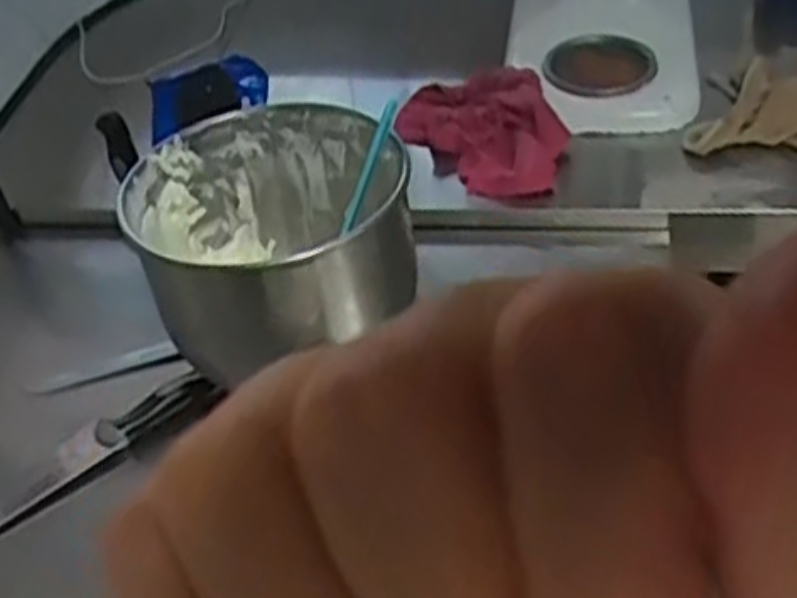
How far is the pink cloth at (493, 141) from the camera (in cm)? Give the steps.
Opposite edges: (397, 132), (570, 134)
Physical size ≈ 20.3 cm
Size in the image = √((570 - 397)² + (134 - 132)²) = 173 px
Focal length ≈ 1040 px
Distance = focal length × physical size / size in the image = 1040 × 20.3 / 173 = 122.0 cm
